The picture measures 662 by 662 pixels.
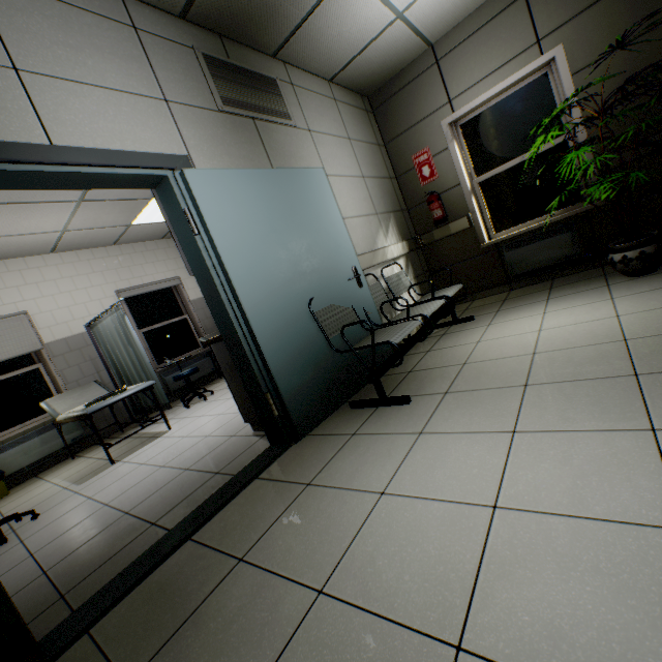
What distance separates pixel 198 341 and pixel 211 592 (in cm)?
669

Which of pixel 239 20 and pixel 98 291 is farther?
pixel 98 291

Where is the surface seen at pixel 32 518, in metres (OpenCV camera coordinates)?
(-2.78, 1.75, 3.08)

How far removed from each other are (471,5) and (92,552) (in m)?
6.13

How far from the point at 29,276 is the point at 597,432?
745cm

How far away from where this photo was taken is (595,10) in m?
3.32

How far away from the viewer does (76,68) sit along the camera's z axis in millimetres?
1900

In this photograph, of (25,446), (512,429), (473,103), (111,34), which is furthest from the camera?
(25,446)

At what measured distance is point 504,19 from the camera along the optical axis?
3.72 m

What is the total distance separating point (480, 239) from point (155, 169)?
4030 millimetres

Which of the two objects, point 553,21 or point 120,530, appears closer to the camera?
point 120,530

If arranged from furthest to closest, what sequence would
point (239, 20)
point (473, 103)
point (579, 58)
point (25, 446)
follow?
point (25, 446)
point (473, 103)
point (579, 58)
point (239, 20)

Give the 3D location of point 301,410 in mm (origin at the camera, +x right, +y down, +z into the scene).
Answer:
(-220, 591, 2473)

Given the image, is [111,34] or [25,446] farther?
[25,446]

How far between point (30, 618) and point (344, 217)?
3779 mm

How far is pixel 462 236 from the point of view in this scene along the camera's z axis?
471cm

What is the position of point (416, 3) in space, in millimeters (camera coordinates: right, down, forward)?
(863, -3311, 3348)

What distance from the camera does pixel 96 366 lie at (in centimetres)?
589

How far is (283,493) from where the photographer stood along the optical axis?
1.88 meters

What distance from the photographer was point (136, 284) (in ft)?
21.9

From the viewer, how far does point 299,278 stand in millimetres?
2697

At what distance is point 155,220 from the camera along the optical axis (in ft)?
20.1

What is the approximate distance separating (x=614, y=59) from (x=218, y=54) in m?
3.88
